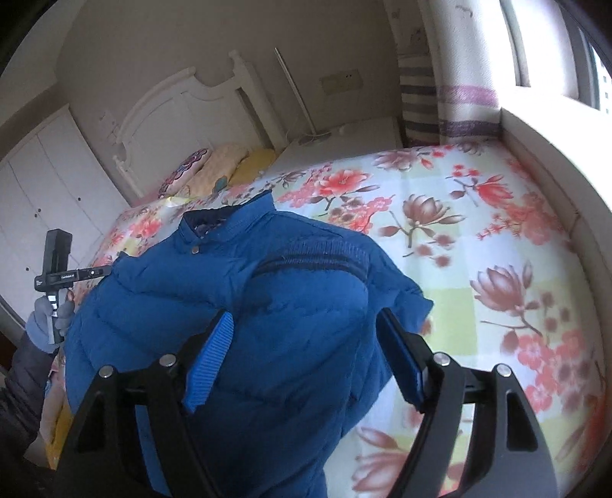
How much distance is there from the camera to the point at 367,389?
12.0 centimetres

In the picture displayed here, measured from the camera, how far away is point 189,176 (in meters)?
1.01

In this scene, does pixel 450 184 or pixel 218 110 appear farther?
pixel 218 110

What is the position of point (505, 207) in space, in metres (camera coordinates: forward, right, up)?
(0.183, 0.216, 0.049)

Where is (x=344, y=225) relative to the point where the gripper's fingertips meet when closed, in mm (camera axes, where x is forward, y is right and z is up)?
(134, 42, 68)

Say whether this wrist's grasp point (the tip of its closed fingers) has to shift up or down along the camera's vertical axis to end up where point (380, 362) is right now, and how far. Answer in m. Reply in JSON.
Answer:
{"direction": "down", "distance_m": 0.032}

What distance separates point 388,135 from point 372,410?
2.745 feet

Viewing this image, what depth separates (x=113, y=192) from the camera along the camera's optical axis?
5.953ft

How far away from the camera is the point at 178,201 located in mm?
612

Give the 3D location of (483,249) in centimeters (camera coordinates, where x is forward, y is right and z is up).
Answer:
(16.9, 16.1, 0.3)

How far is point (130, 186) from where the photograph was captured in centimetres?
168.8

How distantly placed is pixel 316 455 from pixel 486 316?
14.8cm

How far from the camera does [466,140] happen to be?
0.28 metres

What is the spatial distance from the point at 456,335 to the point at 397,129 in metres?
0.84

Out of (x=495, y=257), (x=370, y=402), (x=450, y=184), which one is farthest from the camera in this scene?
(x=450, y=184)

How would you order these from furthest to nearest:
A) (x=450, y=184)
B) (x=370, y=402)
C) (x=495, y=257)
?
(x=450, y=184)
(x=495, y=257)
(x=370, y=402)

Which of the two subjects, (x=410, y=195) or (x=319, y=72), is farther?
(x=319, y=72)

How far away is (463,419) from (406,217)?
20.0 cm

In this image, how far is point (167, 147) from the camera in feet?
4.14

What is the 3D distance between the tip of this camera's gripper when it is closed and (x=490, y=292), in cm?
14.5

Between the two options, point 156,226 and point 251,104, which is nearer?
point 156,226

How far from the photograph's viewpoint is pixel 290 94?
90.2 cm

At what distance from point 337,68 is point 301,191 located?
2.649 ft

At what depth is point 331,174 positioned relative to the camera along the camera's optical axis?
35.9 cm

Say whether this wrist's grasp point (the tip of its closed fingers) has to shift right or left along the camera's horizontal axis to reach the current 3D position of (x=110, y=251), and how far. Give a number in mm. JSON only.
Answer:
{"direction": "left", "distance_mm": 558}

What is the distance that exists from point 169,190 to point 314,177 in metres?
0.92

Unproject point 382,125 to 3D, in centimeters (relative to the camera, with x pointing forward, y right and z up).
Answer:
(80.8, 30.8, 50.4)
